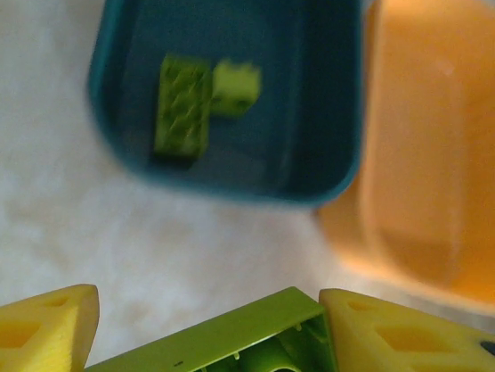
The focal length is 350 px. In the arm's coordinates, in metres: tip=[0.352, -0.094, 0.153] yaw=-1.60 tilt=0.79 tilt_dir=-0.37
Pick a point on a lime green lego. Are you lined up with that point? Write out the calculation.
Lime green lego: at (219, 355)
Spot straight below the gripper: (207, 303)
Gap right in the picture ≈ -0.003 m
Gap up in the picture ≈ -0.010 m
Picture right, in the arm's axes = (cos(yaw), sin(yaw)) = (cos(-1.60), sin(-1.60)) = (-0.029, -1.000)
Picture up, in the arm's axes = (-sin(yaw), cos(yaw)) = (1.000, -0.029)
Move = gap right × picture right + gap up × picture up = -0.003 × (-0.029, -1.000) + (-0.010) × (1.000, -0.029) = (-0.010, 0.003) m
New position = tip + move = (0.352, -0.094) + (-0.010, 0.003) = (0.342, -0.091) m
Distance to move = √((-0.010)² + 0.003²) = 0.010 m
Lined up (within 0.02 m)? 0.010 < 0.02, so yes
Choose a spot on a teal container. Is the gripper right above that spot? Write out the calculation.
Teal container: at (317, 136)
Spot straight below the gripper: (207, 303)
Gap right in the picture ≈ 0.118 m
Gap up in the picture ≈ 0.102 m
Picture right, in the arm's axes = (cos(yaw), sin(yaw)) = (cos(-1.60), sin(-1.60)) = (-0.029, -1.000)
Picture up, in the arm's axes = (-sin(yaw), cos(yaw)) = (1.000, -0.029)
Move = gap right × picture right + gap up × picture up = 0.118 × (-0.029, -1.000) + 0.102 × (1.000, -0.029) = (0.099, -0.121) m
New position = tip + move = (0.352, -0.094) + (0.099, -0.121) = (0.451, -0.215) m
Distance to move = √(0.099² + (-0.121)²) = 0.156 m
Lined up (within 0.02 m)? 0.156 ≥ 0.02, so no
